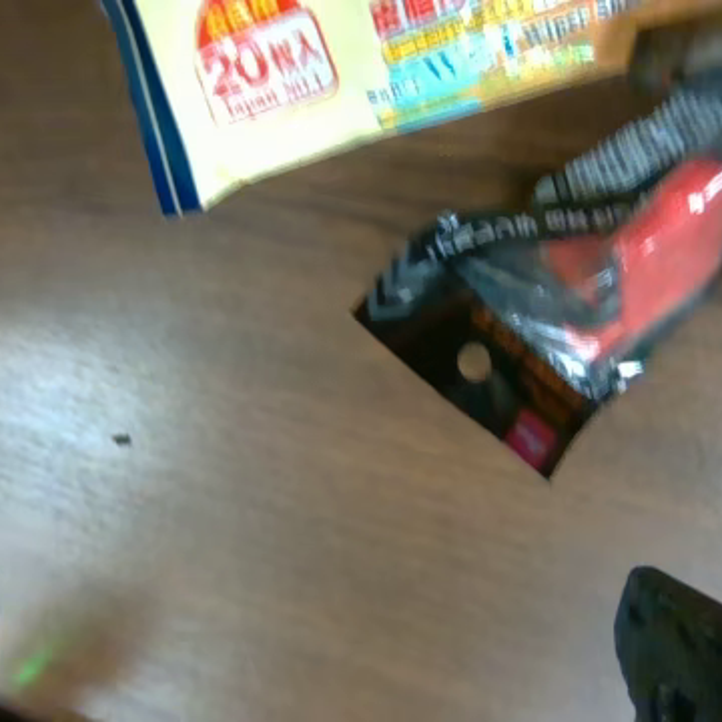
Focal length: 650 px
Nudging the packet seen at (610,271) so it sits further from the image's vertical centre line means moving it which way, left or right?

right

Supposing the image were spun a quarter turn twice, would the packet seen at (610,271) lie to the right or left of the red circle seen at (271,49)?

left

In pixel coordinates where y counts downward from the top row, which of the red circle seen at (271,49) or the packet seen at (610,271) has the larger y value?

the packet

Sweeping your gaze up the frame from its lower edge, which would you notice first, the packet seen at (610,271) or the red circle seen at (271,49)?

the packet

